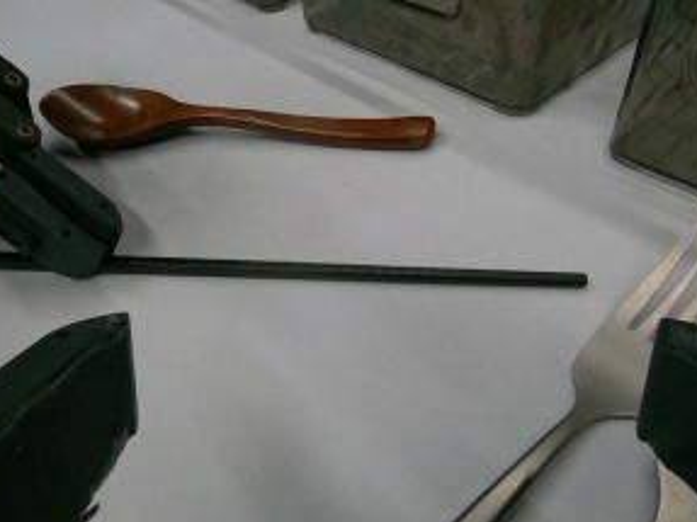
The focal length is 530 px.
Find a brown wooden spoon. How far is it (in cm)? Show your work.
Position in the image: (108, 115)
Opposite edges: (44, 116), (431, 116)
Span in pixels = 431 − 44 = 387 px
Real span ≈ 17.3 cm
Depth = focal length × real span ÷ span in pixels = 530 × 17.3 ÷ 387 = 23.7 cm
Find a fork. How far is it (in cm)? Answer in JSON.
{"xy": [610, 367], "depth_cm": 13.9}
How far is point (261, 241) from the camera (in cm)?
19.0
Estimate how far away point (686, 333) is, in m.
0.07
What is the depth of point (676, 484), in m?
0.12
